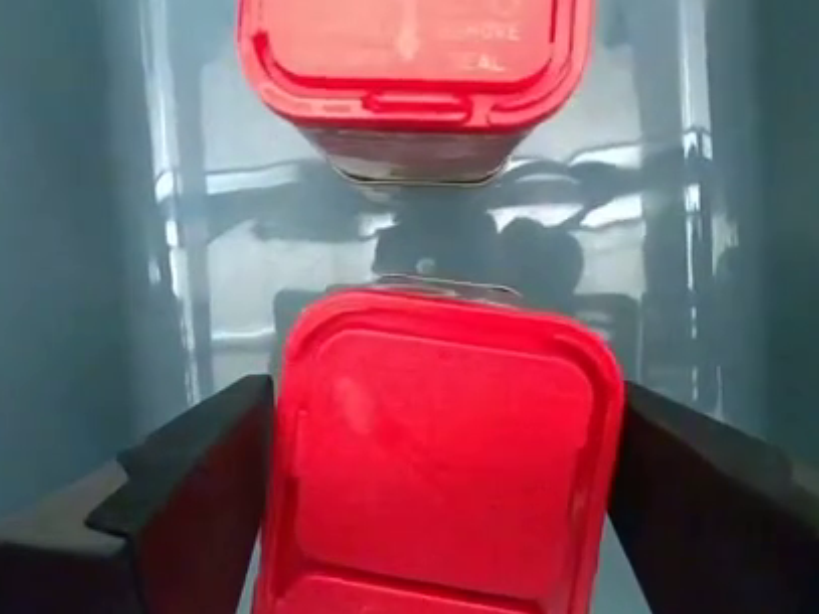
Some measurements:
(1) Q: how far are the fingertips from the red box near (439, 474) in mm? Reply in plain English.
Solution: The separation between the fingertips and the red box near (439, 474) measures 20 mm.
